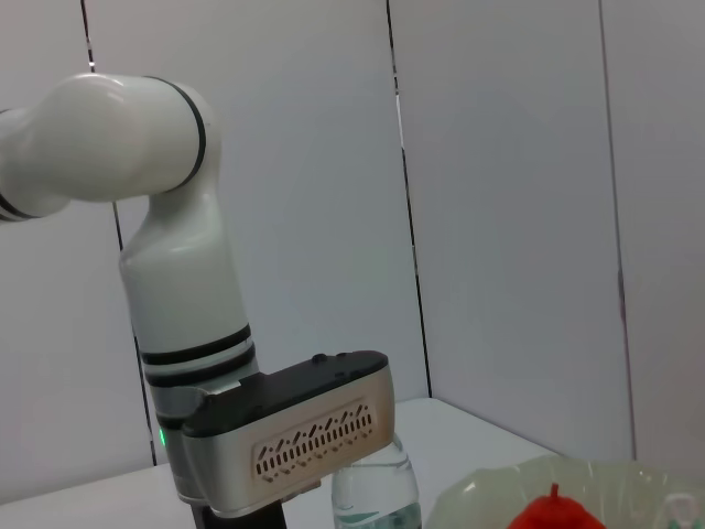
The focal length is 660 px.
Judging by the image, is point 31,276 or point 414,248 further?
point 414,248

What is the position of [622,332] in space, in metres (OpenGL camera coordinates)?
(0.246, -0.062, -0.630)

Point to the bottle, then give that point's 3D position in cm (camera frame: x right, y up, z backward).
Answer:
[376,501], at (1.1, -15.5, -44.0)

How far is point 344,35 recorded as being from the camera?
3.051 feet

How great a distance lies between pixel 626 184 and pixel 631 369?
0.567ft

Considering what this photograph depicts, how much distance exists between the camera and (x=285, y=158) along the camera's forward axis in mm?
910

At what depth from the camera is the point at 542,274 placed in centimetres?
72.6

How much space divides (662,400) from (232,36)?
663mm

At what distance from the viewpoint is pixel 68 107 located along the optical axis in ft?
1.007

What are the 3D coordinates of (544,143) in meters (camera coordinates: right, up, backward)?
(0.191, 0.126, -0.693)

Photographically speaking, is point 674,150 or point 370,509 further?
point 674,150

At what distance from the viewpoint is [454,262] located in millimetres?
890

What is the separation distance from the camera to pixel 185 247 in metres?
0.349

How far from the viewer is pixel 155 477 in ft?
2.658

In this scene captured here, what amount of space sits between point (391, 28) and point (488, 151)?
28.3 cm

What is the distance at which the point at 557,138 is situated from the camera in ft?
2.211

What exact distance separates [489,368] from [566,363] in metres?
0.152

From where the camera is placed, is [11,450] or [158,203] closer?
[158,203]
